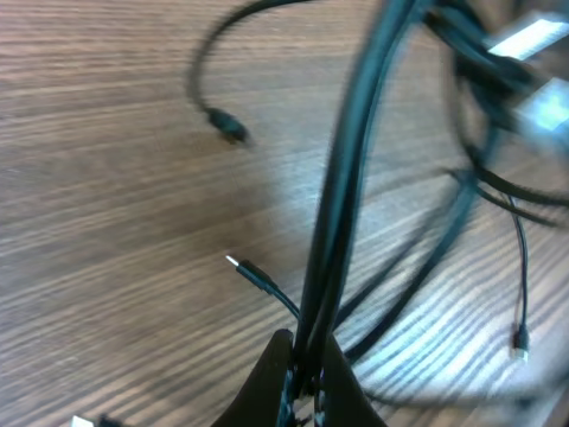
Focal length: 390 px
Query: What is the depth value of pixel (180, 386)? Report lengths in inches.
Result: It's roughly 6.6 inches from the lens.
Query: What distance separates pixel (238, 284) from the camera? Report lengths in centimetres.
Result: 19.0 centimetres from the camera.
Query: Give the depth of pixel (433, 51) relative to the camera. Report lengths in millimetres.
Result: That's 307 millimetres.
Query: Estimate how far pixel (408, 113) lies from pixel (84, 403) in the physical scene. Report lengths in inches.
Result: Looks like 10.1 inches.
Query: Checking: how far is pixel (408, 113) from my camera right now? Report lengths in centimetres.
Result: Roughly 27.8 centimetres from the viewpoint.
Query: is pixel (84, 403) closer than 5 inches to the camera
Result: No.
